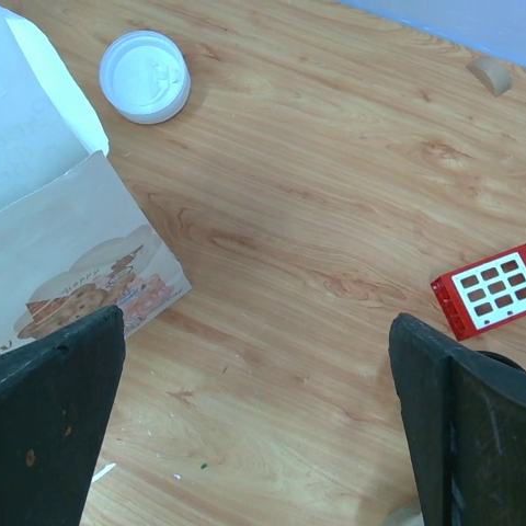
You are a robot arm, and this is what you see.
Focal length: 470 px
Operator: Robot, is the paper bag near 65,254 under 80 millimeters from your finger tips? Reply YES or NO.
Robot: NO
